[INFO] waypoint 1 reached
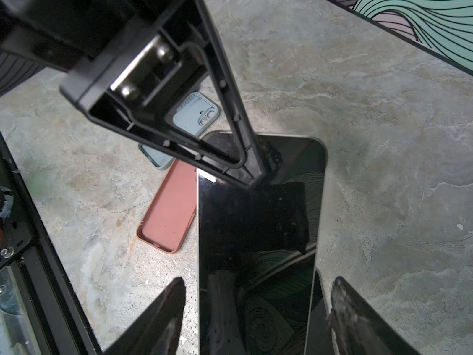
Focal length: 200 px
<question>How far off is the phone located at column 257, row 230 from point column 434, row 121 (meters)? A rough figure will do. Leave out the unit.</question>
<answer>0.39</answer>
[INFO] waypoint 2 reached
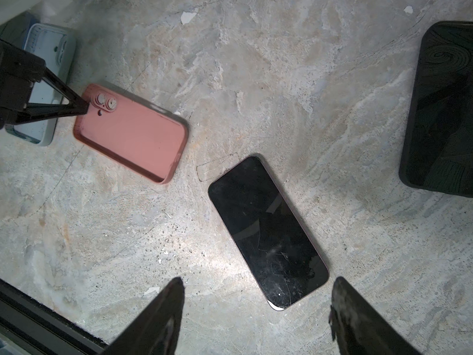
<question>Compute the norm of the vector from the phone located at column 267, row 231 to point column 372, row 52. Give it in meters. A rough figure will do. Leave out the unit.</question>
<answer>0.21</answer>
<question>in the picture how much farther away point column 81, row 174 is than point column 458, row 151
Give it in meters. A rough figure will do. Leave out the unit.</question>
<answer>0.12</answer>
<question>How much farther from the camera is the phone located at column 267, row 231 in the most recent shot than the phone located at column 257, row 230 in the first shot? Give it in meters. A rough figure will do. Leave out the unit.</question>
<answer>0.10</answer>
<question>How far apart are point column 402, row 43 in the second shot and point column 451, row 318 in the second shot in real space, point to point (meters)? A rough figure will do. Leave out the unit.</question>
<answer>0.26</answer>
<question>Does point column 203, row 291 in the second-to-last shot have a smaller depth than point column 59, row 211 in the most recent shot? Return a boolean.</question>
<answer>True</answer>
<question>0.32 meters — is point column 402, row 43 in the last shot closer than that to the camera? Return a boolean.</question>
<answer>True</answer>
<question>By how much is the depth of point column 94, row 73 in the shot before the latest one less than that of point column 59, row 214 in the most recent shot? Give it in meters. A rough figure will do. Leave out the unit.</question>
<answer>0.21</answer>
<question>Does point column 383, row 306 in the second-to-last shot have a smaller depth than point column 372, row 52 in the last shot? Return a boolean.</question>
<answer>False</answer>
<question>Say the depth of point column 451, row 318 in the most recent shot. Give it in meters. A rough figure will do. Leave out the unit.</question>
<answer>0.17</answer>
